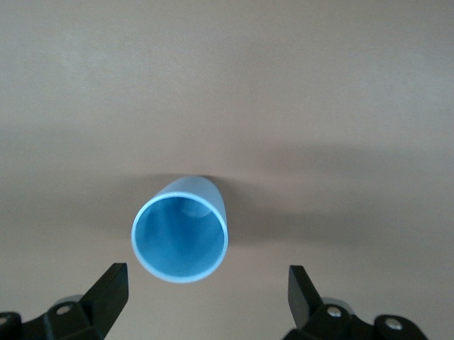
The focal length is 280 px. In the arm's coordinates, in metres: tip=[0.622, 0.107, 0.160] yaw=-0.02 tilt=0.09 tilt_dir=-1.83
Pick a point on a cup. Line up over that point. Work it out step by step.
Cup: at (179, 233)
Where the gripper would land: (221, 193)
Gap right in the picture ≈ -0.044 m
Gap up in the picture ≈ -0.032 m
Picture right, in the arm's axes = (cos(yaw), sin(yaw)) = (cos(-0.02), sin(-0.02)) = (1.000, -0.020)
Picture up, in the arm's axes = (-sin(yaw), cos(yaw)) = (0.020, 1.000)
Move = gap right × picture right + gap up × picture up = -0.044 × (1.000, -0.020) + (-0.032) × (0.020, 1.000) = (-0.045, -0.031) m
Goal = tip + move = (0.622, 0.107) + (-0.045, -0.031) = (0.577, 0.076) m
Length of the move = √((-0.045)² + (-0.031)²) = 0.055 m
Lined up to begin with (within 0.02 m)? 0.055 ≥ 0.02, so no
